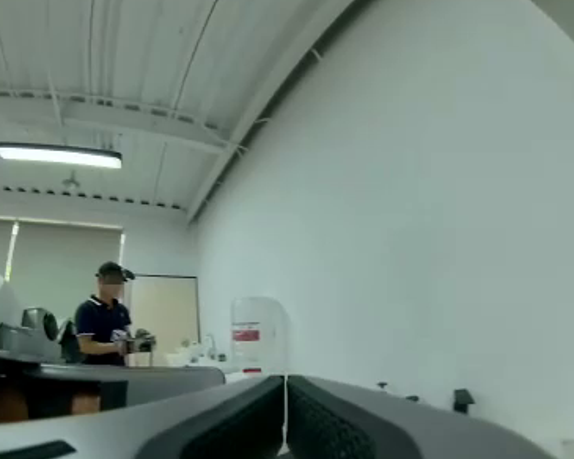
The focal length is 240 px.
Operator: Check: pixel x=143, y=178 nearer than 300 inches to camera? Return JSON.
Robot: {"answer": true}
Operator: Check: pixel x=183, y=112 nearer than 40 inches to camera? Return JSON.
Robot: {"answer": false}
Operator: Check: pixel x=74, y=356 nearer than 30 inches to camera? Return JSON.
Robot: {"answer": false}
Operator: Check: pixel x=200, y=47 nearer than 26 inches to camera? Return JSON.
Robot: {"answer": false}
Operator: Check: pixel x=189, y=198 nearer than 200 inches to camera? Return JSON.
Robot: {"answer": true}
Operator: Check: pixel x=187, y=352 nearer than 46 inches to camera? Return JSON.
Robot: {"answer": false}
